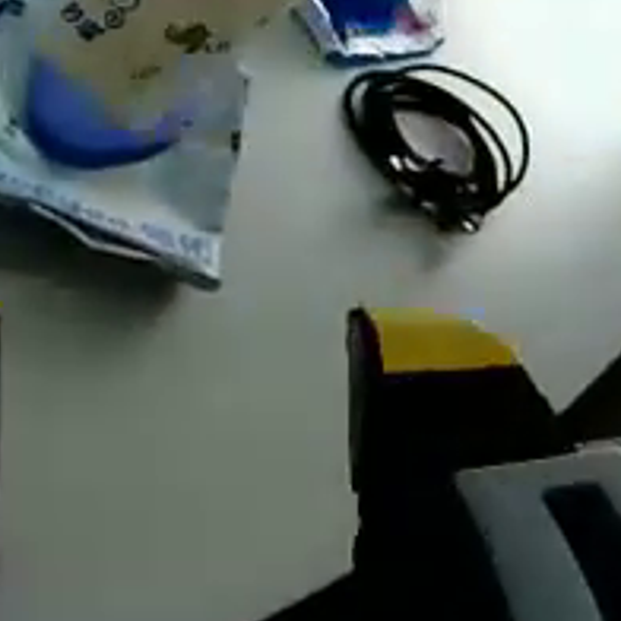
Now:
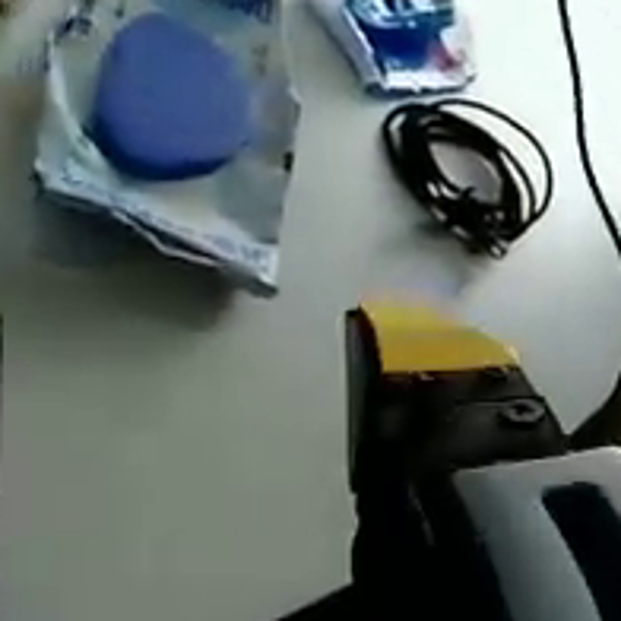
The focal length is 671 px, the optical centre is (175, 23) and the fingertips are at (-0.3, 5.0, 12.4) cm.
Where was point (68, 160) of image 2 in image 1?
out of view
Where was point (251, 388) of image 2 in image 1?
[197, 387]
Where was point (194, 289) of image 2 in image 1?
[135, 284]
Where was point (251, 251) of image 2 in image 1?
[191, 241]
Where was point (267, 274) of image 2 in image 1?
[209, 265]
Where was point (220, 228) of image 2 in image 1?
[157, 217]
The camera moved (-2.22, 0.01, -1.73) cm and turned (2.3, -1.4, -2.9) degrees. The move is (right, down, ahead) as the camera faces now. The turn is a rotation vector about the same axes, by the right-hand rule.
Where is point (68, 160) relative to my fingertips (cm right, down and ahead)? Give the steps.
In image 1: out of view, so can't triangulate
Estimated depth ≈ 25.7 cm
Right of the camera ≈ -4.2 cm
Down from the camera ≈ 5.4 cm
From the fingertips = (right, down, depth) - fingertips = (-4.2, 5.4, 25.7) - (-0.3, 5.0, 12.4) = (-3.9, 0.4, 13.3) cm
Between the fingers? no
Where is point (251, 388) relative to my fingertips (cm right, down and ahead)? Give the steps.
In image 1: (197, 387)
Lens distortion: too large to triangulate
Estimated depth ≈ 21.7 cm
Right of the camera ≈ 2.8 cm
Down from the camera ≈ 13.3 cm
From the fingertips = (right, down, depth) - fingertips = (2.8, 13.3, 21.7) - (-0.3, 5.0, 12.4) = (3.1, 8.3, 9.3) cm
Between the fingers? no
